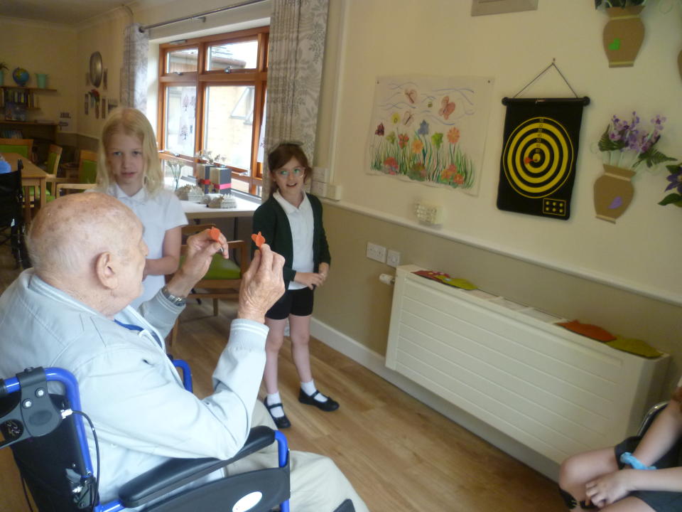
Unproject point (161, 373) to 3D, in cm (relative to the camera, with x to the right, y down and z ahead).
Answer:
(-35, 23, 103)

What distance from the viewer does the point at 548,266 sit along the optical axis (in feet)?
7.32

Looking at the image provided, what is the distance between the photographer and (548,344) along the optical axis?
6.82 ft

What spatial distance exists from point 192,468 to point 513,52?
210 cm

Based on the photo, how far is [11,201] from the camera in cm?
420

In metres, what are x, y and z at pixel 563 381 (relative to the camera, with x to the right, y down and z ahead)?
(0.86, 0.49, 2.04)

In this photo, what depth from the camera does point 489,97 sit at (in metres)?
2.41

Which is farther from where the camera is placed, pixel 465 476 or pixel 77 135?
pixel 77 135

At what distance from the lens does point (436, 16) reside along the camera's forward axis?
2.63 metres

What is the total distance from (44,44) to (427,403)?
8406mm

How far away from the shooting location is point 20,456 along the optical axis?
105 cm

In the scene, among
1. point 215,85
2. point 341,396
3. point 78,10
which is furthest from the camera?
point 78,10

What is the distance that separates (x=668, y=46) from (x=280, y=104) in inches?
91.6

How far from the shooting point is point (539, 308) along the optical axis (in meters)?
2.29

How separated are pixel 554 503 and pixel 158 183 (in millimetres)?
2028

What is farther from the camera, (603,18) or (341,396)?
(341,396)

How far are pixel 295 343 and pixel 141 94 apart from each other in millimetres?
4681

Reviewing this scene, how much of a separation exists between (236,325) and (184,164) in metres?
5.16

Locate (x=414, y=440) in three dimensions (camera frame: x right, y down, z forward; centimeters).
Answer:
(35, 87, 249)

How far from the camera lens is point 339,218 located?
3352 millimetres

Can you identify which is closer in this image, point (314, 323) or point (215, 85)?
point (314, 323)

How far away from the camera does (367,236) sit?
3.16 metres

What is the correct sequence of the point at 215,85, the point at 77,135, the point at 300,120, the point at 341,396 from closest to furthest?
the point at 341,396 < the point at 300,120 < the point at 215,85 < the point at 77,135
